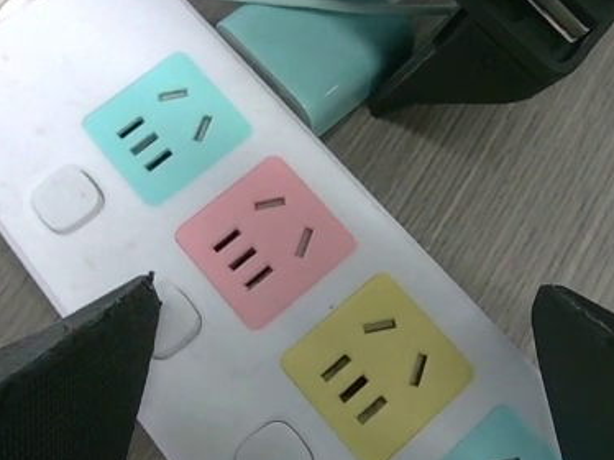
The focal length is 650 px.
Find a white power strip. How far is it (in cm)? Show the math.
Location: (352, 421)
Edge pixels: (143, 423), (402, 230)
Apparent size = √((402 − 143)² + (423 − 230)²) = 323 px
Actual size ≈ 7.6 cm
Distance = focal length × actual size / apparent size = 650 × 7.6 / 323 = 15.3 cm
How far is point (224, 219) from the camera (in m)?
0.162
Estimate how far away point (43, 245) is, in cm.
16.0
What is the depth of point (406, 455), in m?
0.145
